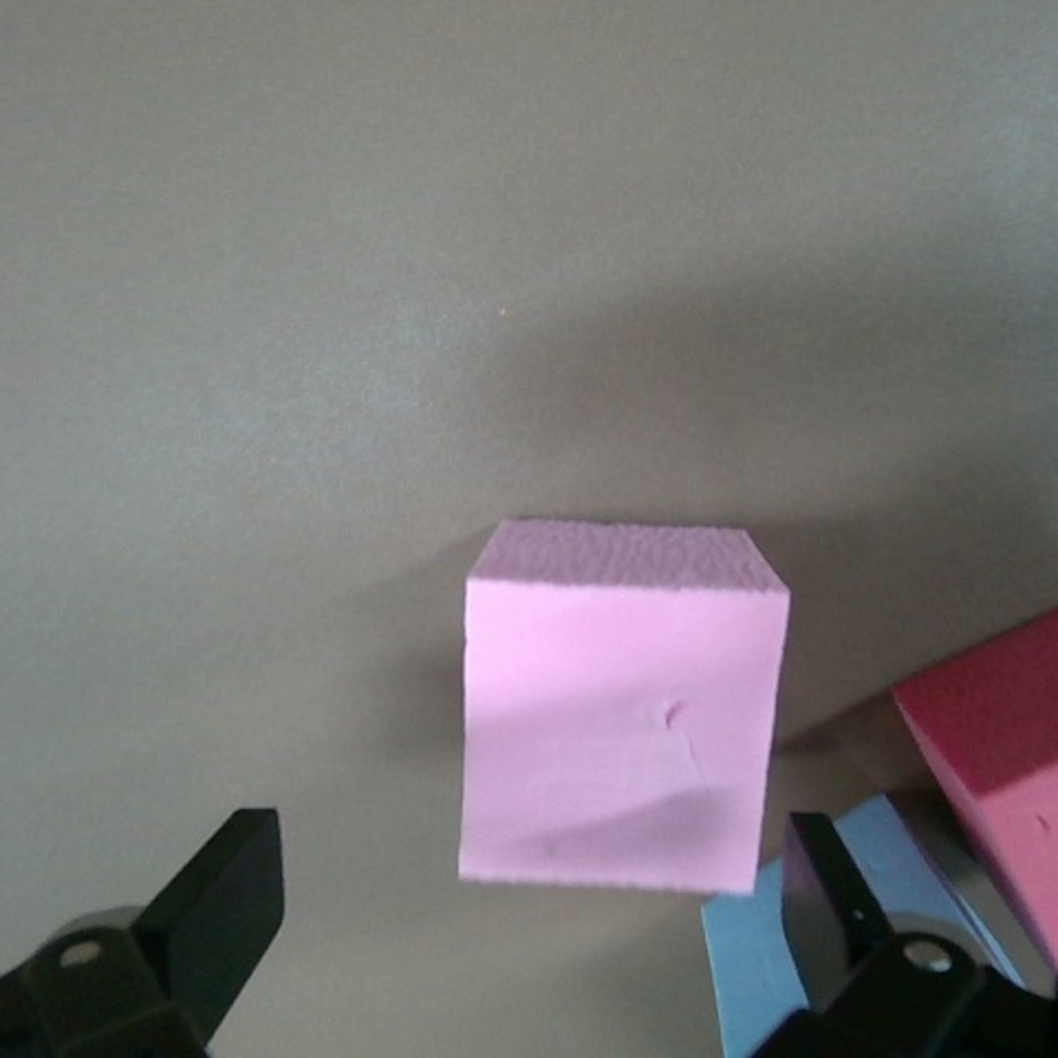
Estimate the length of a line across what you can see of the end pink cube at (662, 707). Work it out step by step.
Real span ≈ 5.8 cm
Endpoints: (464, 697), (774, 714)
Span in pixels = √((774 − 464)² + (714 − 697)²) = 310 px
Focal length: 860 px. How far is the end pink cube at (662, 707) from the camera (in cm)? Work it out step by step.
Distance = focal length × real span / span in pixels = 860 × 5.8 / 310 = 16.1 cm
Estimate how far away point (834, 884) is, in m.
0.118
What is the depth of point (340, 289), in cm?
20.7
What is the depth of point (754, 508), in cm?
21.4
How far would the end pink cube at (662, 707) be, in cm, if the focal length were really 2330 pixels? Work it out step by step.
Distance = focal length × real span / span in pixels = 2330 × 5.8 / 310 = 43.6 cm
